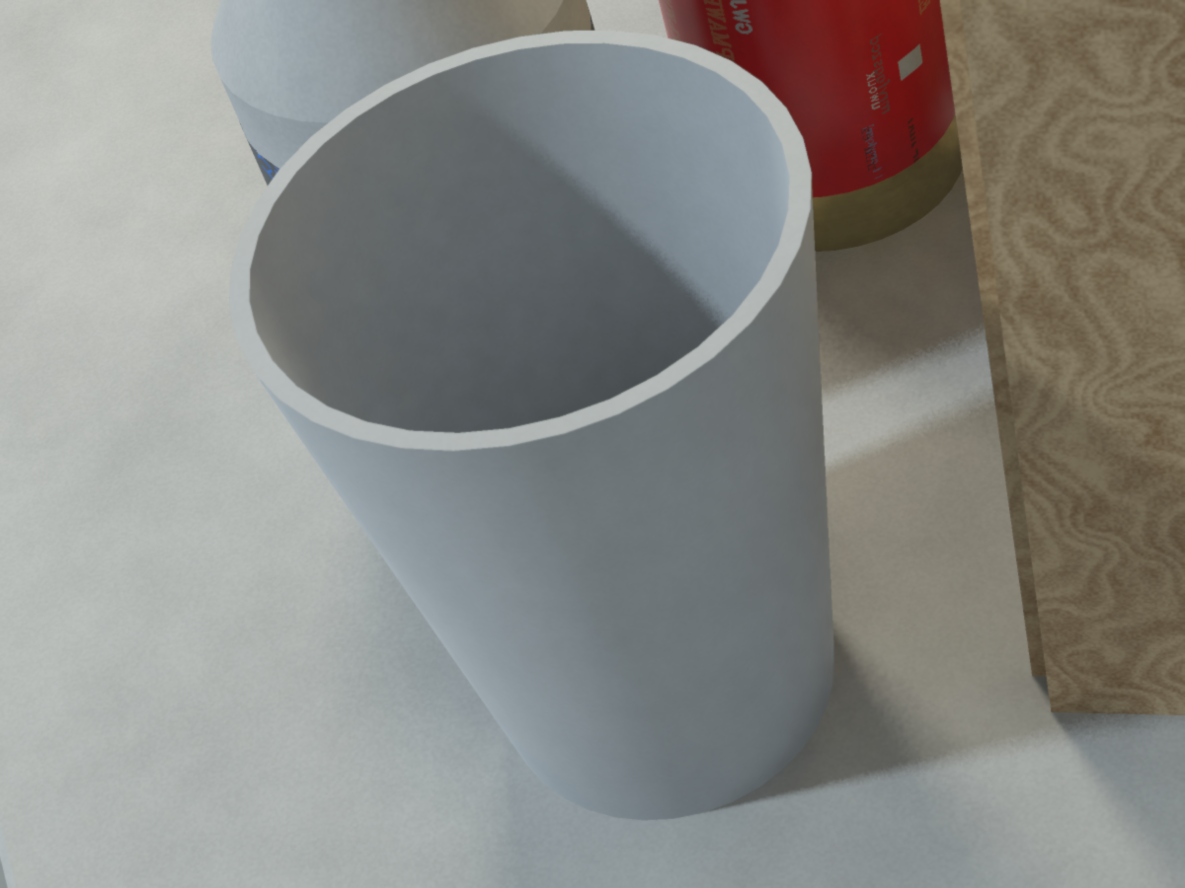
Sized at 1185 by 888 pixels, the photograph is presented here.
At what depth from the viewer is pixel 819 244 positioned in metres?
0.456

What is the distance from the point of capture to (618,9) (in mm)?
526

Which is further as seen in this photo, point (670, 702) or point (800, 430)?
point (670, 702)

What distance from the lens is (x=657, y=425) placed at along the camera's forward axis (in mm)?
292

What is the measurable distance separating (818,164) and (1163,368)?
0.473ft

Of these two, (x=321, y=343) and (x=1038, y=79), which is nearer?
(x=1038, y=79)

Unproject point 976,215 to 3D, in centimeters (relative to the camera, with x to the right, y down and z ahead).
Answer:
(5.1, -3.1, 30.1)

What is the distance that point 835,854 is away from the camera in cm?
36.5

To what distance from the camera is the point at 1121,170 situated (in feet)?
0.921

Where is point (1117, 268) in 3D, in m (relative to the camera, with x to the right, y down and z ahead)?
(0.069, -0.023, 0.294)

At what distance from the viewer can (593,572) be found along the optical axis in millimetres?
313

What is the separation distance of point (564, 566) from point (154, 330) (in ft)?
0.664

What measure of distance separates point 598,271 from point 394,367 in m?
0.038

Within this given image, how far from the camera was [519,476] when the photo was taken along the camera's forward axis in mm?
293

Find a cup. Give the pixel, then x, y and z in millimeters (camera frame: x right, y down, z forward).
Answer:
(554,300), at (-6, -24, 373)

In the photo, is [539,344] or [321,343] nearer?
[321,343]

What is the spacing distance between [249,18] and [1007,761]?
6.85 inches

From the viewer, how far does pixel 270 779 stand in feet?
1.313
